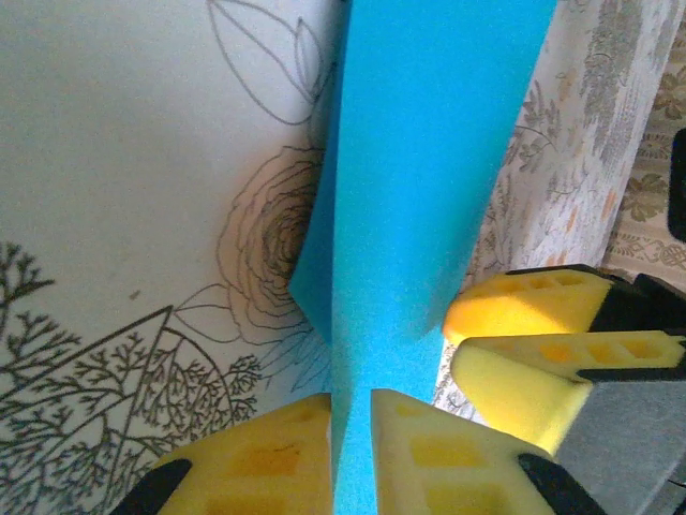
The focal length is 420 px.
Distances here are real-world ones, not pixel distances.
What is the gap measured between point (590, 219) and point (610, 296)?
26.4 cm

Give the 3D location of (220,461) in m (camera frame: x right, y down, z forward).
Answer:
(-0.020, 0.032, 0.064)

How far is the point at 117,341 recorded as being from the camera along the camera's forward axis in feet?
0.201

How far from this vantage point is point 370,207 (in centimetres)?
9.7

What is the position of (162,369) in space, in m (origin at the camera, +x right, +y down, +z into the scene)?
(-0.030, 0.018, 0.069)

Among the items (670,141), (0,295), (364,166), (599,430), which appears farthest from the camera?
(670,141)

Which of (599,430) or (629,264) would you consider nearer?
(599,430)

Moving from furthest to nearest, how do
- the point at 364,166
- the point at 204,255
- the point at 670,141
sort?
1. the point at 670,141
2. the point at 364,166
3. the point at 204,255

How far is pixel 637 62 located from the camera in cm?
34.2

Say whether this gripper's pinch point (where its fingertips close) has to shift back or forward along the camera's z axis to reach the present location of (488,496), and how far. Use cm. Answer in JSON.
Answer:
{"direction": "back", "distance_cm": 3.5}

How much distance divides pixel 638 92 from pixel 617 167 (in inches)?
2.99

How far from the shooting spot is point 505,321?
162mm

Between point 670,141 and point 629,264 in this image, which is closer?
point 670,141

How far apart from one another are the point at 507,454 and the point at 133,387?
59mm

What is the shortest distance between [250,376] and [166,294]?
29 mm

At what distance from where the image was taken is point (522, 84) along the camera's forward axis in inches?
5.86

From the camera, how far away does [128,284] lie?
6.0 centimetres

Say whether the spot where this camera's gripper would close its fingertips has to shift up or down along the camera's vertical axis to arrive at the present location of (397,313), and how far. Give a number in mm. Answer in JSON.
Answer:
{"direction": "up", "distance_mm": 18}

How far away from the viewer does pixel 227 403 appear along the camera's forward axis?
83 millimetres

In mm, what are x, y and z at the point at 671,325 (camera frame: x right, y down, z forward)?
(117, 24, 149)

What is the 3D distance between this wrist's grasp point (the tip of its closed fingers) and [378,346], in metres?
0.028

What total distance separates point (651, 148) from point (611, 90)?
1.206 ft

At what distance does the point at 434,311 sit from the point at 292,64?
0.102 metres

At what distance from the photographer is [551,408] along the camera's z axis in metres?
0.112

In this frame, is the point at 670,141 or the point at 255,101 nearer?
the point at 255,101

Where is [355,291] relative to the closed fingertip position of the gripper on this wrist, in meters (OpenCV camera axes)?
(0.000, -0.026, 0.007)

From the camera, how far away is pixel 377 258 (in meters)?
0.106
